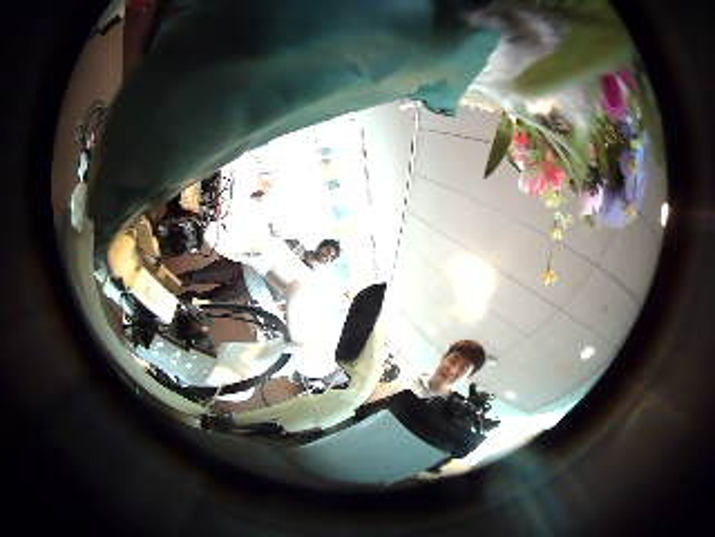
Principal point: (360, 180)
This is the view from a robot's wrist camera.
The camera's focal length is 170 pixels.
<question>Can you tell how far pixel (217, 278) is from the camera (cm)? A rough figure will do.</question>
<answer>90 cm</answer>
